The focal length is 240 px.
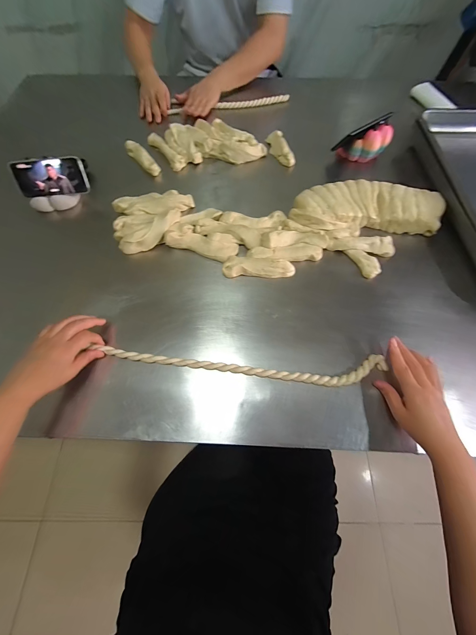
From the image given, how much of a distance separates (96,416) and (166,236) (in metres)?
0.362

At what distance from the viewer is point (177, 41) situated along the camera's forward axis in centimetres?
108.1

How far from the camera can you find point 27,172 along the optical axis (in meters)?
0.528

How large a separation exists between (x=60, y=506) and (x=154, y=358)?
0.819m

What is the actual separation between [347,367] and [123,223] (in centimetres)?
54.0

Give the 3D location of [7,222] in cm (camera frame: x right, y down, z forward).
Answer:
(-60.0, -24.6, 62.1)

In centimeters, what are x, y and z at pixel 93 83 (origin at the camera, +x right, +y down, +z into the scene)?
(-54.8, -88.7, 90.4)

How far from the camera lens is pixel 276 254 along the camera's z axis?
496 mm

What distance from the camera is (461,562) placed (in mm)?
287

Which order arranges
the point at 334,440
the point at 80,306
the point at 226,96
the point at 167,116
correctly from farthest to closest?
the point at 80,306
the point at 226,96
the point at 167,116
the point at 334,440

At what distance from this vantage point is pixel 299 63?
1.160m

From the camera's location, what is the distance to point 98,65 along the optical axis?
1082 millimetres

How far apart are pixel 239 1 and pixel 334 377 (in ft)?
3.817

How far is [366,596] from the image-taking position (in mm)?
806

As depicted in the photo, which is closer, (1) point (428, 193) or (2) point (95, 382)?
(2) point (95, 382)

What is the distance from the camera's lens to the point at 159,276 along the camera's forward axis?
534 millimetres

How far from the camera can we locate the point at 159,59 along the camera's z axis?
1.078m

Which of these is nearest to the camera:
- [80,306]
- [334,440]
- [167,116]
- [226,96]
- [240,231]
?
[334,440]

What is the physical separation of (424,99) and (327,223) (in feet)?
2.361

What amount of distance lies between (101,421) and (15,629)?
872 mm

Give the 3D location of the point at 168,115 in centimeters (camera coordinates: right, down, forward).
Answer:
(-21.6, -62.6, 73.8)

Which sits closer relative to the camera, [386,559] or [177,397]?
[177,397]

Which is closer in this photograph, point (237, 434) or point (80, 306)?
point (237, 434)
